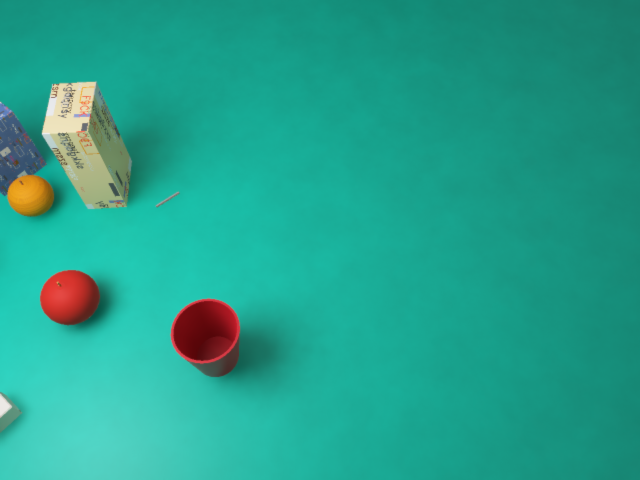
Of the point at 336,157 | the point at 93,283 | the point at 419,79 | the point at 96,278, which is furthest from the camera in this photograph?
the point at 419,79

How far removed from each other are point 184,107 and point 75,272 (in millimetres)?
358

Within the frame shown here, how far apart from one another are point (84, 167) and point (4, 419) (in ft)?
1.09

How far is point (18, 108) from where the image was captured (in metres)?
0.99

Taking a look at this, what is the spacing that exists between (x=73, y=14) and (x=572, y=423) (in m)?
1.08

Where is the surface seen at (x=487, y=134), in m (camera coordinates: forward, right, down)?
(0.958, 0.272, -0.171)

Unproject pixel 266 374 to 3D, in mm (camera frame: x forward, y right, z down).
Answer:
(756, -69, 172)

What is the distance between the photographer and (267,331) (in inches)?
30.95

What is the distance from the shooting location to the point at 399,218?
876 millimetres

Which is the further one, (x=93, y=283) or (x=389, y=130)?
(x=389, y=130)

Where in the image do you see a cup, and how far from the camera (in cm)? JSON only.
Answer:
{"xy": [207, 336], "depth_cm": 77.2}

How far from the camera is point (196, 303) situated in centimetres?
71.0

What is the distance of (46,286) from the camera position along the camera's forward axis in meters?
0.75

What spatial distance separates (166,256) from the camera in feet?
2.77

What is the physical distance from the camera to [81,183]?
831 mm

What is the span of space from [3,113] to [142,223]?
0.24m

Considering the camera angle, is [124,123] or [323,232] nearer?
[323,232]

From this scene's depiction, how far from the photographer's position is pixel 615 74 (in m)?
1.03
